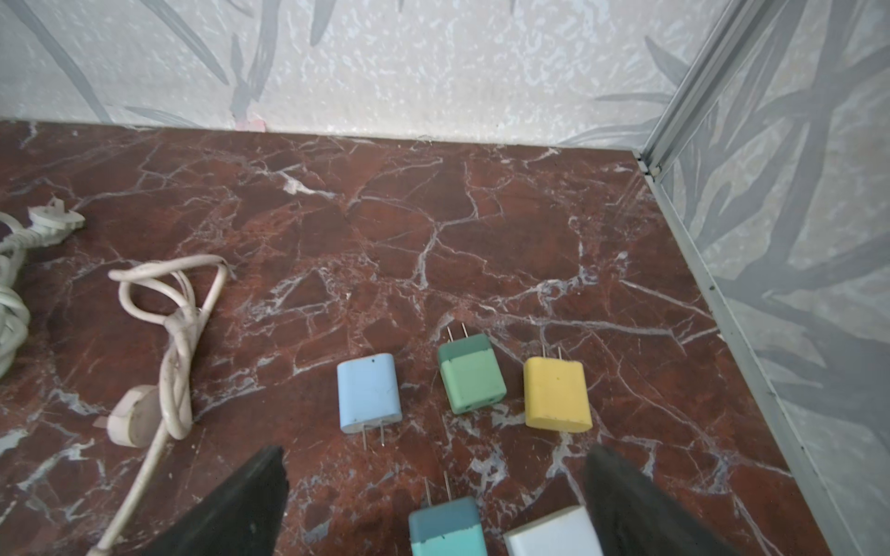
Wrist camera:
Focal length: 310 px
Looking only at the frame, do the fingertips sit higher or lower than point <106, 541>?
higher
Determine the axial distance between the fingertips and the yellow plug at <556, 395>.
10.3 cm
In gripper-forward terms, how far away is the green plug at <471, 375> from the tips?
11.4 cm
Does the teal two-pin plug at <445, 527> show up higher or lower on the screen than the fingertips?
lower
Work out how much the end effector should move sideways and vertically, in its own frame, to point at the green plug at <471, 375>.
right 2.5 cm, then down 7.3 cm
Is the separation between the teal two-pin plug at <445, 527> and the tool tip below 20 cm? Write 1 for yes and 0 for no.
1
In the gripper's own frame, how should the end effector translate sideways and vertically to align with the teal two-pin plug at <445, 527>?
right 0.5 cm, then down 11.2 cm
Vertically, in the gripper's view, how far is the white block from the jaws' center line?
down 11.4 cm
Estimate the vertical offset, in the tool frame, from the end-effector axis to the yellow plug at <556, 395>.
down 8.0 cm
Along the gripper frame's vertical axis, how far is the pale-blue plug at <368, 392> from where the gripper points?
down 7.7 cm
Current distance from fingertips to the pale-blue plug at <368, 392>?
13.6 cm
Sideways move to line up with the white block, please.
right 6.8 cm
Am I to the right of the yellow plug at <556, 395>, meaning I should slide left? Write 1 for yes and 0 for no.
0
